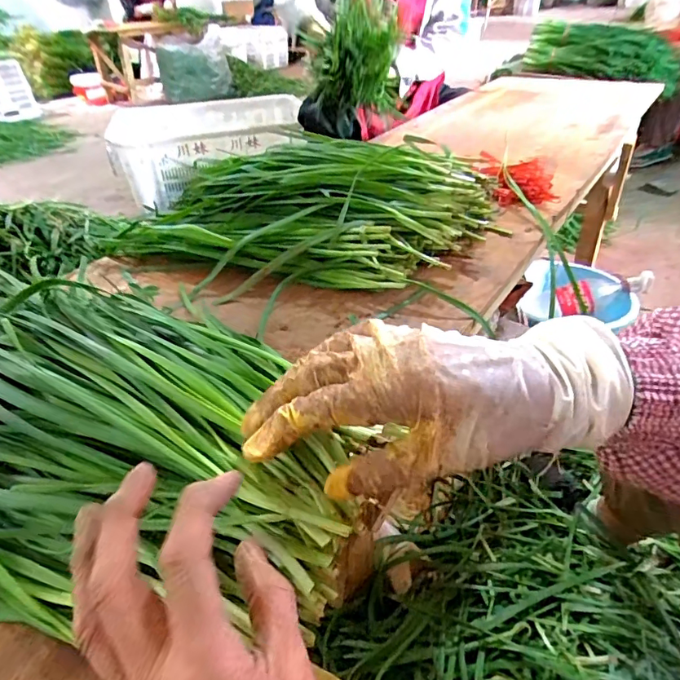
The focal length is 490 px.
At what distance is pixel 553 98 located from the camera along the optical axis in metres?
1.198

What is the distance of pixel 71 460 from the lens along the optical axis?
0.988 ft

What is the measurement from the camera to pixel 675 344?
0.234m

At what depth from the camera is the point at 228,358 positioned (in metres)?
0.308

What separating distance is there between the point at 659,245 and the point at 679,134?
2.373ft

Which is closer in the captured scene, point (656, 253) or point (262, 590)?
point (262, 590)

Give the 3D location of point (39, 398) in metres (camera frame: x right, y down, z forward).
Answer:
(-0.187, 0.036, 0.303)

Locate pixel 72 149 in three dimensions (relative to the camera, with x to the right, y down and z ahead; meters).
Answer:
(-1.300, -0.924, 2.357)

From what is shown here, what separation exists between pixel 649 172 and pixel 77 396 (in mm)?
2361

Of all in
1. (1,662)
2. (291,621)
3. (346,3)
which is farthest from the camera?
(346,3)

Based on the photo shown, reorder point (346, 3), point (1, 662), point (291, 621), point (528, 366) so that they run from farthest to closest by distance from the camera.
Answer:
point (346, 3) → point (1, 662) → point (528, 366) → point (291, 621)

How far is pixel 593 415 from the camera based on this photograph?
0.694ft

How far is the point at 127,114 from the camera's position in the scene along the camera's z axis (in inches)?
59.87

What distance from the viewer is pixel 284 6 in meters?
1.240

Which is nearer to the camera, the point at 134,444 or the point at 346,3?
the point at 134,444

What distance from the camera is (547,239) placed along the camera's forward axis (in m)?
0.653

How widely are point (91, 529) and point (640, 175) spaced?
2.361 meters

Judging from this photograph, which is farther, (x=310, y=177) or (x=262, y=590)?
(x=310, y=177)

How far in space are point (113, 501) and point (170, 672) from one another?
0.066 m

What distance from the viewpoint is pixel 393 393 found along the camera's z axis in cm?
21.0

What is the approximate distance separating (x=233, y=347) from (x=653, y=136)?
86.41 inches

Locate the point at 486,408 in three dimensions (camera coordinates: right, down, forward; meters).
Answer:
(0.063, 0.030, 0.210)

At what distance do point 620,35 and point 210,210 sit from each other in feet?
5.211
